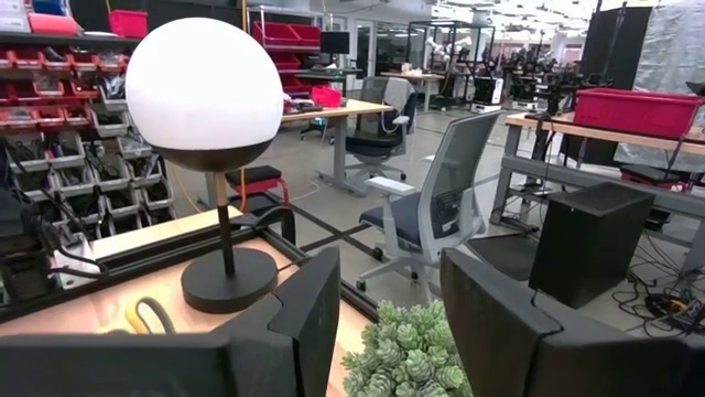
Input: Next, the distance between the point at (294, 288) and the green spiky plant ball near (408, 347). Roughly is fine. Use a full sentence.
Output: The distance of the point at (294, 288) from the green spiky plant ball near (408, 347) is about 0.3 metres.
Input: Next, the distance between the point at (183, 240) and the point at (630, 264). Roughly is fine. Use a full sentence.
Output: The distance of the point at (183, 240) from the point at (630, 264) is about 2.7 metres.
Input: Next, the distance between the point at (639, 329) and the point at (100, 55). Roughly is fine. Use a full sentence.
Output: The distance of the point at (639, 329) from the point at (100, 55) is about 3.0 metres.
Input: Next, the distance between the point at (283, 41) and the point at (277, 225). Roughly is fine. Use a full sentence.
Output: The distance of the point at (283, 41) from the point at (277, 225) is about 4.6 metres.
Input: Depth check: which is nearer the camera, the green spiky plant ball near (408, 347) or the point at (294, 288)? Use a full sentence.
Output: Looking at the green spiky plant ball near (408, 347) and the point at (294, 288), the camera sits closer to the point at (294, 288).
Input: The point at (630, 264) is it farther from camera than the point at (639, 329)? (yes/no)
Output: Yes
Input: How much more remote from the camera is the point at (100, 55) than the point at (183, 240)? Roughly is fine. Use a full sentence.
Output: Depth-wise, the point at (100, 55) exceeds the point at (183, 240) by 1.1 metres.
Input: Could you estimate how far the point at (283, 41) is from the camera? Roughly is fine. Use a full sentence.
Output: The z-distance from the camera to the point at (283, 41) is 4.8 metres.
